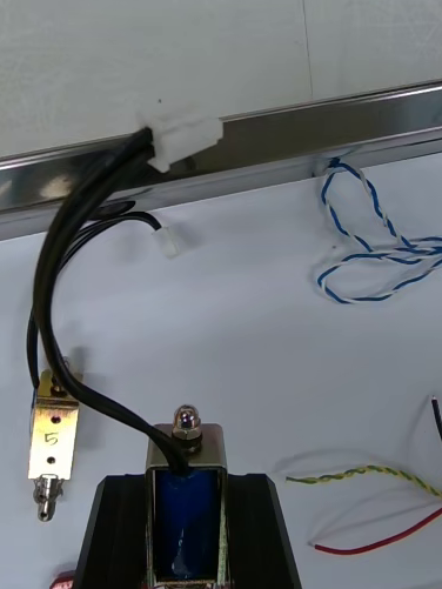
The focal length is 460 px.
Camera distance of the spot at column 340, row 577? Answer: 21.6 centimeters
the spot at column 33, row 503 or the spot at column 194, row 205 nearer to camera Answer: The spot at column 194, row 205
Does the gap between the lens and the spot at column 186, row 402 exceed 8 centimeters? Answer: Yes
